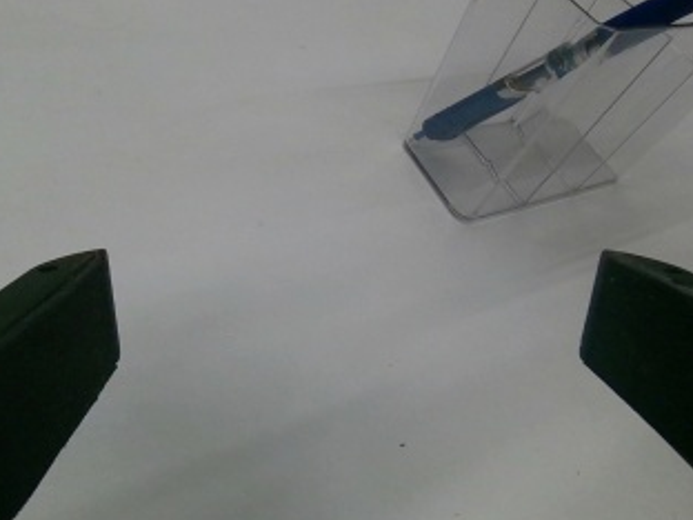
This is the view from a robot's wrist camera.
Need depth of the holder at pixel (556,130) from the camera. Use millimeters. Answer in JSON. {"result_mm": 199}
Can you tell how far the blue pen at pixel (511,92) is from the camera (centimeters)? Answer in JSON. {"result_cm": 19.6}
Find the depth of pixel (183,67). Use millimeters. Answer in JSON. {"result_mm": 249}
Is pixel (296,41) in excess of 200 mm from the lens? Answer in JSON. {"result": true}
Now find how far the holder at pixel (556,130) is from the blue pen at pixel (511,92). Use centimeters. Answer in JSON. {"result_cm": 2.4}
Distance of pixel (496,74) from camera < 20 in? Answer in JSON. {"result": true}
